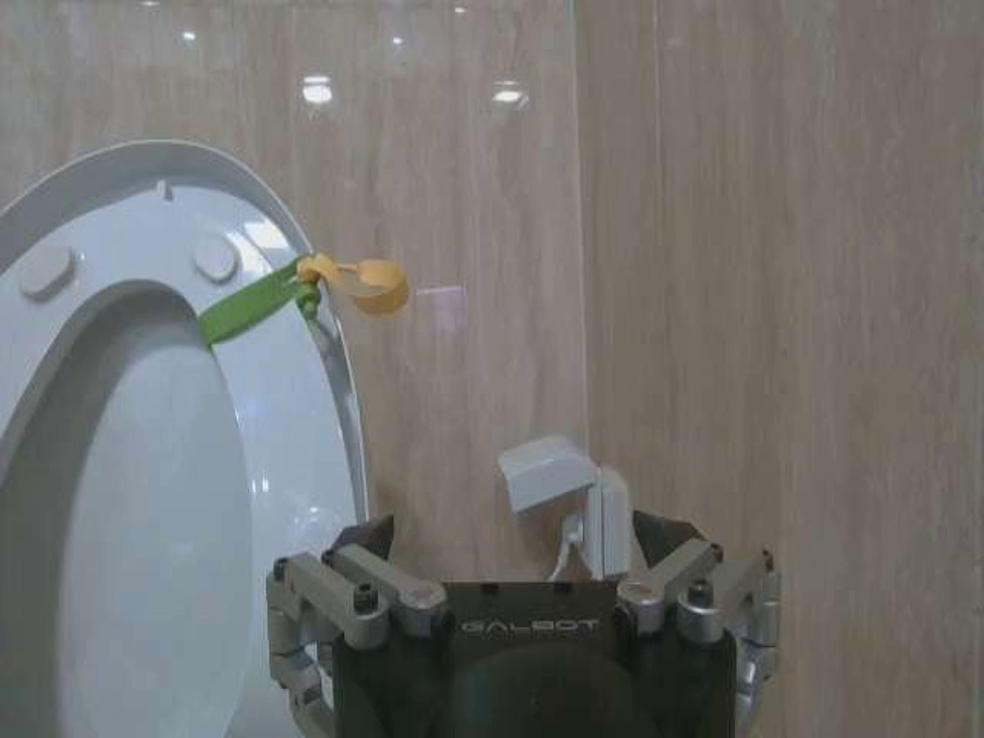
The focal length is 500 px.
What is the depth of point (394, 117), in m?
0.731
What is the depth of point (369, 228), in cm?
73.4
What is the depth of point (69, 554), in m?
0.425
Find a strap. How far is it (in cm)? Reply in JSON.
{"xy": [257, 303], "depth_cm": 42.6}
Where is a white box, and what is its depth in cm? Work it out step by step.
Location: (563, 480)
Edges: (505, 484), (587, 455)
Span in the image = √((587 − 505)² + (484 − 455)²) = 87 px
True span ≈ 11.3 cm
Distance = focal length × true span / span in the image = 500 × 11.3 / 87 = 64.9 cm
